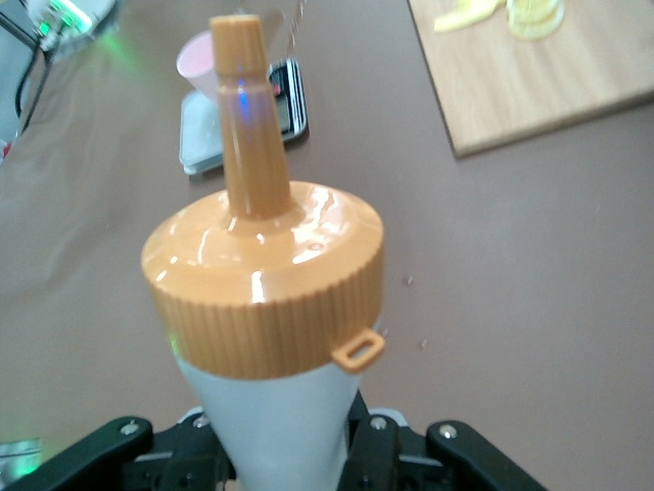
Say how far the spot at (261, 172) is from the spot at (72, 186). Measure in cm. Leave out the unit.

79.9

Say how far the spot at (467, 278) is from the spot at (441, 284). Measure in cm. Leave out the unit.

2.7

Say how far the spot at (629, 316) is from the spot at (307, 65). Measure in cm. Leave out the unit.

52.9

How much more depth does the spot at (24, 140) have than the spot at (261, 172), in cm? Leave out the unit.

77.0

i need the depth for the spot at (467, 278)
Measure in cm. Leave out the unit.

40.9

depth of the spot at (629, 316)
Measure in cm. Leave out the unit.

34.6

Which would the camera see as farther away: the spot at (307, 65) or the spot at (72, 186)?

spot at (72, 186)

